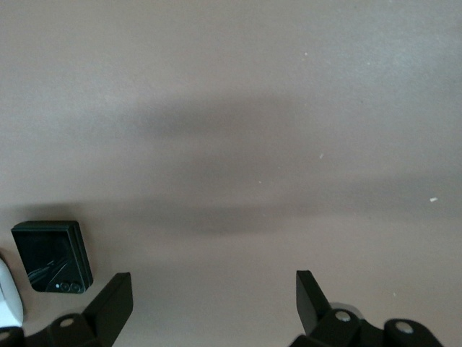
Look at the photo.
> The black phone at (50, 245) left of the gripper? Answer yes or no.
Yes
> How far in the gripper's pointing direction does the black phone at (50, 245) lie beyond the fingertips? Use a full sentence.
The forward offset of the black phone at (50, 245) from the gripper's fingertips along the gripper's axis is 0.132 metres.
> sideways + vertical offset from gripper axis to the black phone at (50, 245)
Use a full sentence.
The in-plane displacement from the gripper axis to the black phone at (50, 245) amounts to 0.183 metres left and 0.031 metres down.
